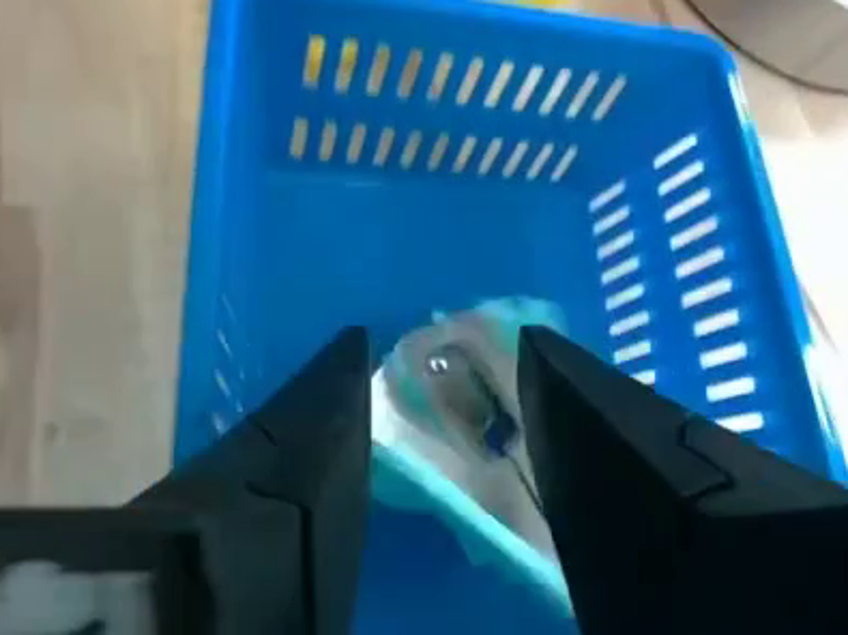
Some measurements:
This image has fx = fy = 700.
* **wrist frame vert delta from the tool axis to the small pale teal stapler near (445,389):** down 2.1 cm
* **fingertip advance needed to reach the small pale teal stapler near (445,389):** 2.7 cm
